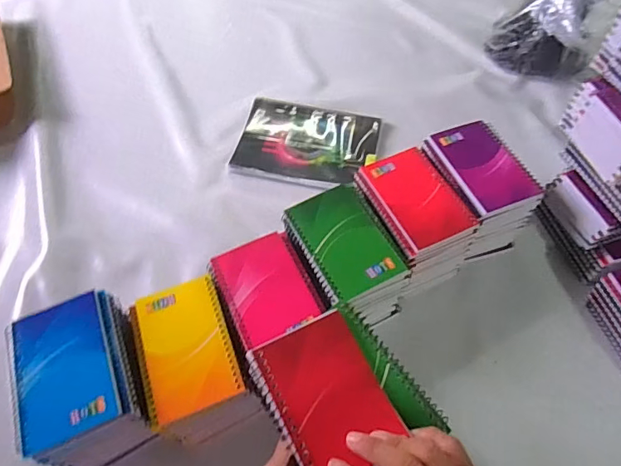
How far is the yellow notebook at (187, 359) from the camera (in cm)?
45.1
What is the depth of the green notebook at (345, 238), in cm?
50.1
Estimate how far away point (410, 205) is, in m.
0.534
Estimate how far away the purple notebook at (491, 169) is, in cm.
56.8
